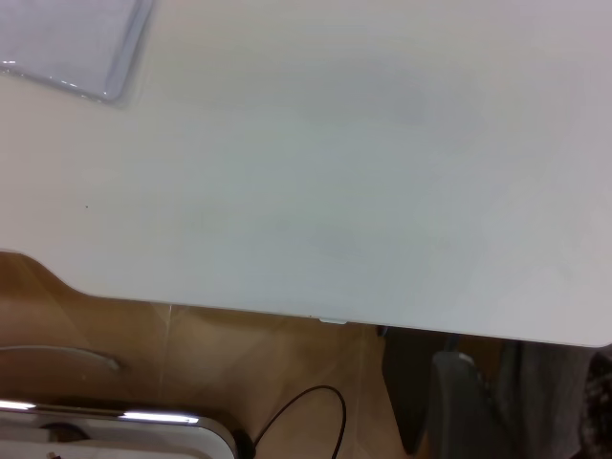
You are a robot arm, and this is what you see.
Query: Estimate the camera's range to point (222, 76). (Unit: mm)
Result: 439 millimetres.
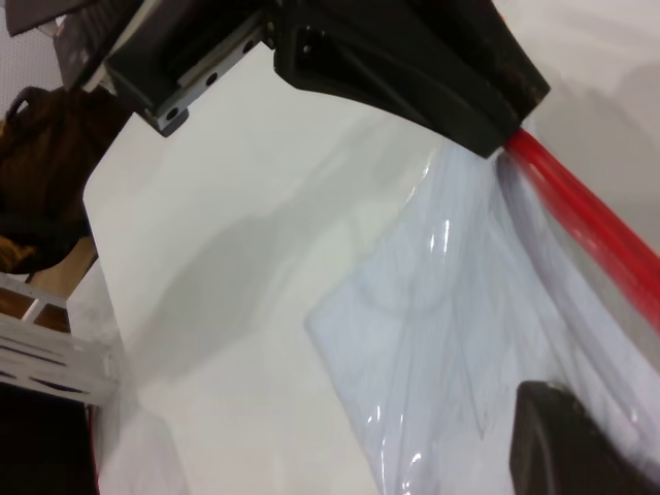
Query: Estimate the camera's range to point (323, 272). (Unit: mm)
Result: 432 millimetres.
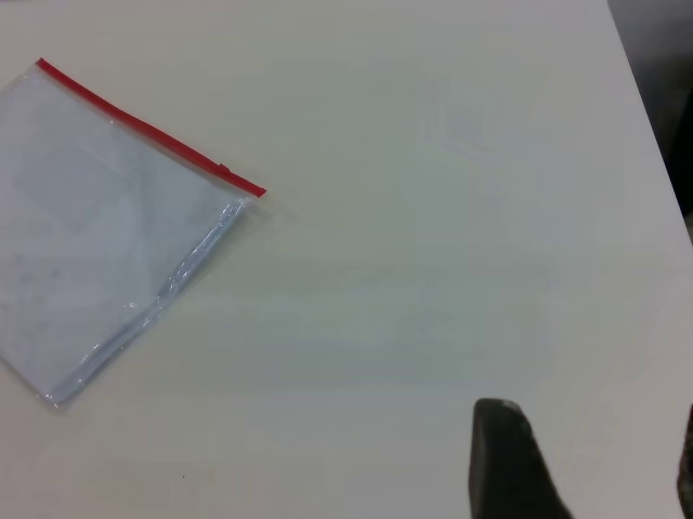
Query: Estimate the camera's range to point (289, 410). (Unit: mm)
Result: 490 millimetres.
